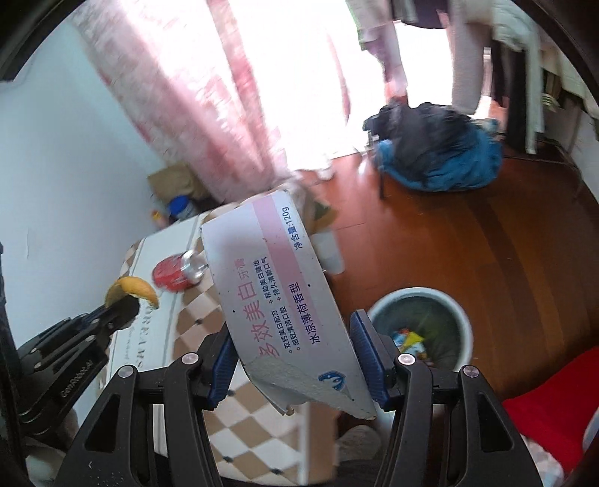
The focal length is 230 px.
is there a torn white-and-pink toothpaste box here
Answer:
yes
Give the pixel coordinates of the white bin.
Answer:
(421,330)
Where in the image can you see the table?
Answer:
(240,408)
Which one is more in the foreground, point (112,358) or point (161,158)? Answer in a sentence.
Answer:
Point (112,358) is in front.
